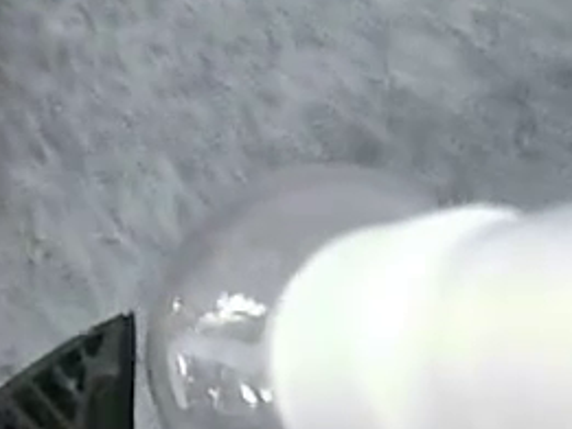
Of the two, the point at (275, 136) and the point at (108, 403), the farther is the point at (275, 136).
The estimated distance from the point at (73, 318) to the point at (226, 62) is 0.059 metres.
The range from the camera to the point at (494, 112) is 0.205 metres.
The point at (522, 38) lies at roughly 0.208 metres from the camera.
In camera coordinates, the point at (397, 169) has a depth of 0.200 metres.
